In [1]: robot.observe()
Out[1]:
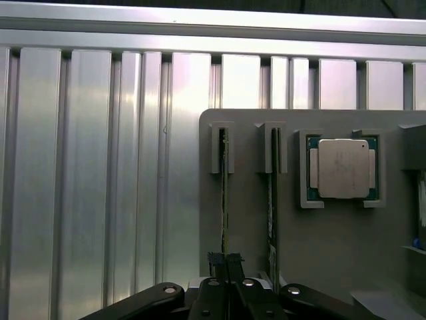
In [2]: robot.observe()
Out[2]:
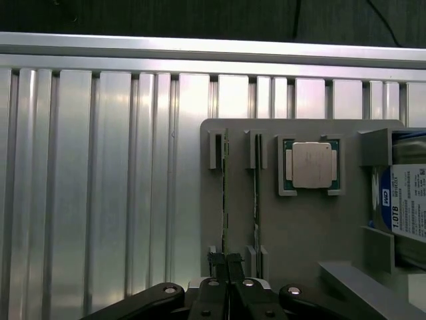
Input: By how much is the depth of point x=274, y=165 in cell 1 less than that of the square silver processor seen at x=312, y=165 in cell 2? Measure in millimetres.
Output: 68 mm
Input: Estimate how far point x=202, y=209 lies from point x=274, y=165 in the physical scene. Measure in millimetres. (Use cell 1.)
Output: 64 mm
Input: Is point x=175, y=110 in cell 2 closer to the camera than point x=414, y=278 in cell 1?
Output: No
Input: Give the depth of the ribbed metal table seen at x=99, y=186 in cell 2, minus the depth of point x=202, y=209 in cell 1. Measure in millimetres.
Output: 59 mm
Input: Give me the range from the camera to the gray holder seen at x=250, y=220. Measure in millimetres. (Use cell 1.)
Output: 197 mm
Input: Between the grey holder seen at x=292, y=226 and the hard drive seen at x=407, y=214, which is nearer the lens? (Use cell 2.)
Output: The hard drive
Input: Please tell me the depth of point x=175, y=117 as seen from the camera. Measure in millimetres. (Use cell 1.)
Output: 206 mm
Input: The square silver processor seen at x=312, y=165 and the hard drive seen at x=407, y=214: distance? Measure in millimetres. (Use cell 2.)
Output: 83 mm
